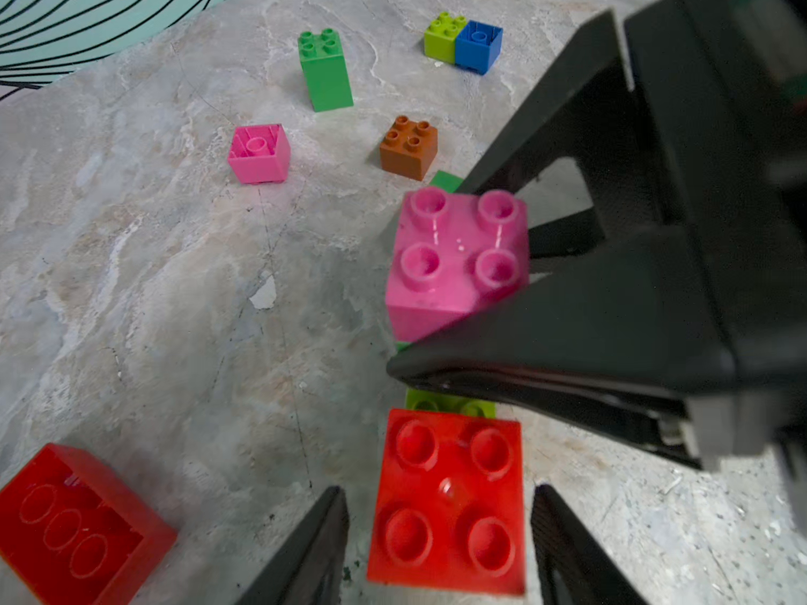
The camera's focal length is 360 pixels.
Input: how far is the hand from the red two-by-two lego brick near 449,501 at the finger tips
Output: I estimate 2.1 cm.
